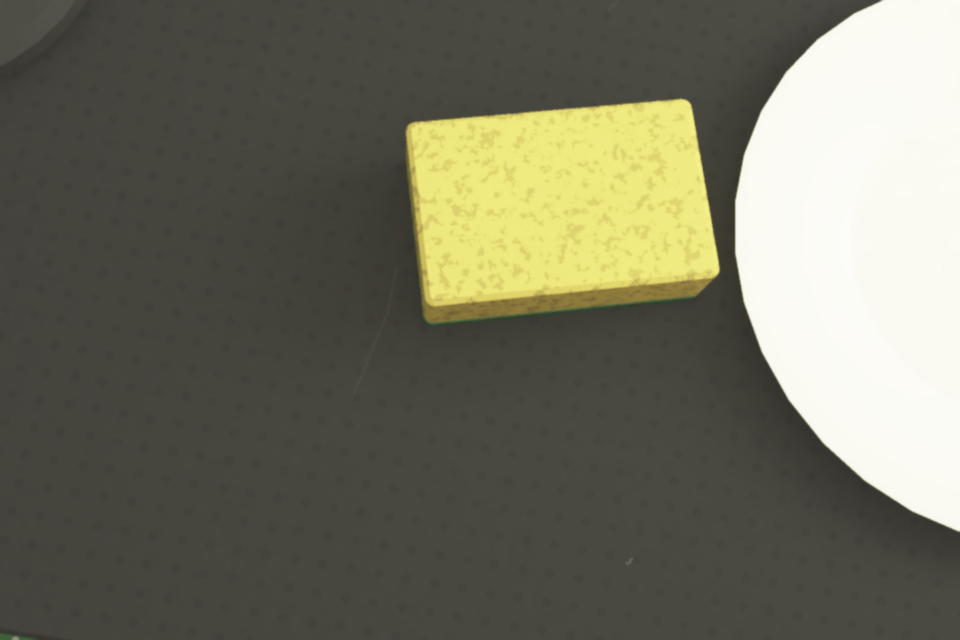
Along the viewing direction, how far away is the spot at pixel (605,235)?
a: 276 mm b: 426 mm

b

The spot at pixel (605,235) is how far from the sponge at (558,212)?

19 mm

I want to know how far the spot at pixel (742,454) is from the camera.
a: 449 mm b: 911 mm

a

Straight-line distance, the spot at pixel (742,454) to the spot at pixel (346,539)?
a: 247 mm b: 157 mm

b

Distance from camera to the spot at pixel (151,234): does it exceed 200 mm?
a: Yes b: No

a

